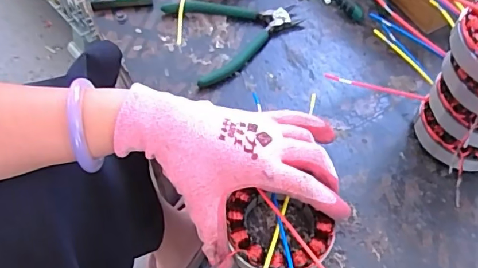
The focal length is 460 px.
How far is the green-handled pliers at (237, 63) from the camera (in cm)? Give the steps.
Edge pixels: (164, 13), (292, 13)
Physical span across the line of sight: about 13.8 cm
Span in the image = 292 - 164 = 128 px
Distance = focal length * physical span / span in the image = 460 * 13.8 / 128 = 49.6 cm
